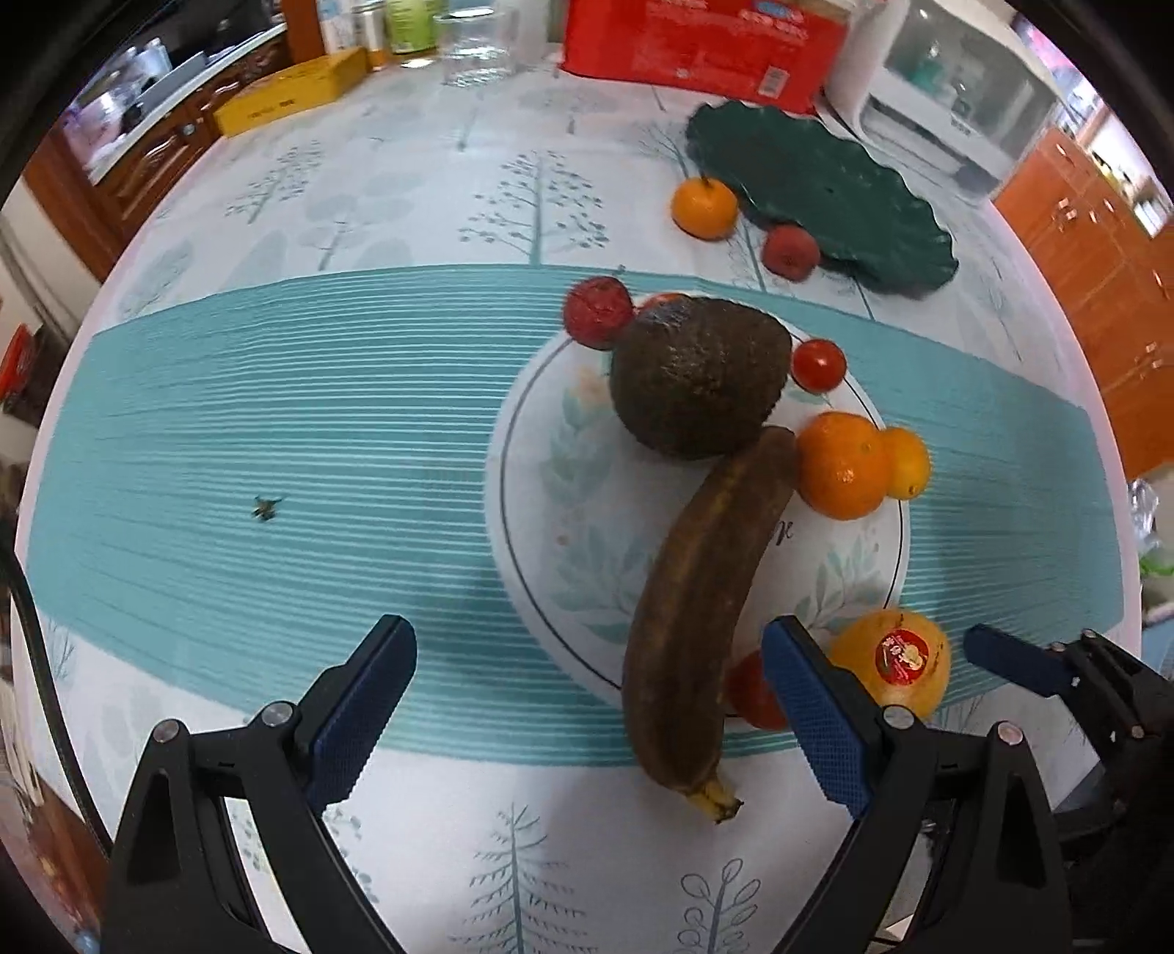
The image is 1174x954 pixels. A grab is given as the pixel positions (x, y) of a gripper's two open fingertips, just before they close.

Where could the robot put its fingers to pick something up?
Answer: [[660, 221], [742, 230]]

